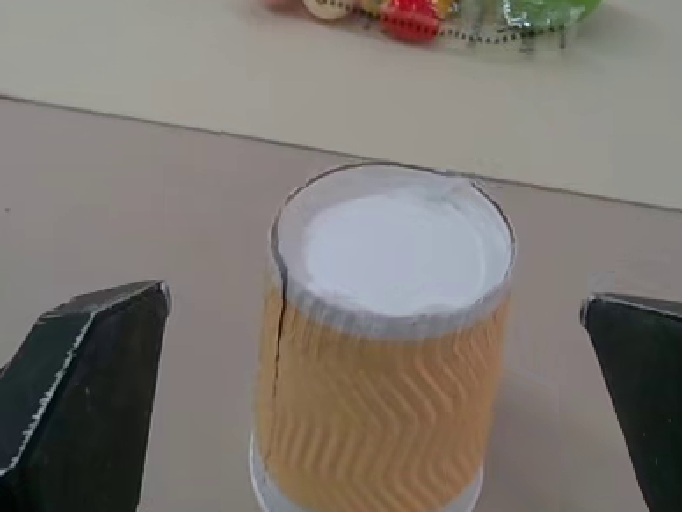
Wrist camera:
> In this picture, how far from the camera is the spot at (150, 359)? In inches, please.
3.6 inches.
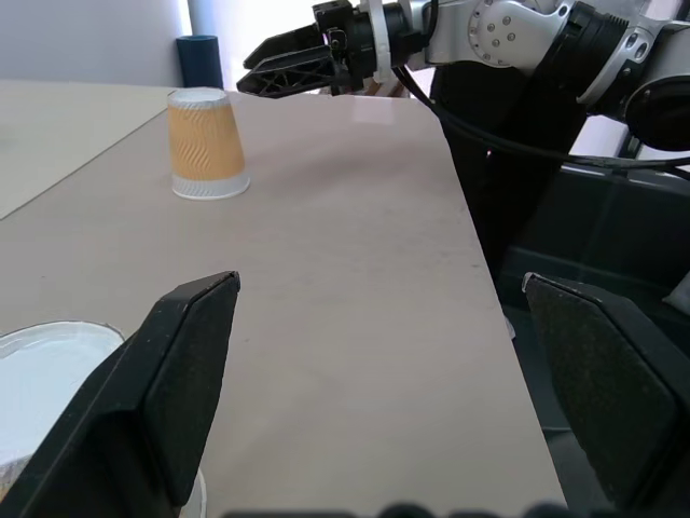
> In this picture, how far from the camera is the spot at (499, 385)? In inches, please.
8.7 inches.
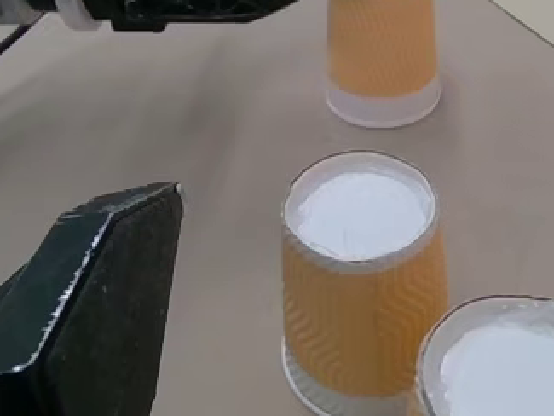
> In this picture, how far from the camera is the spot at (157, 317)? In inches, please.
3.5 inches.
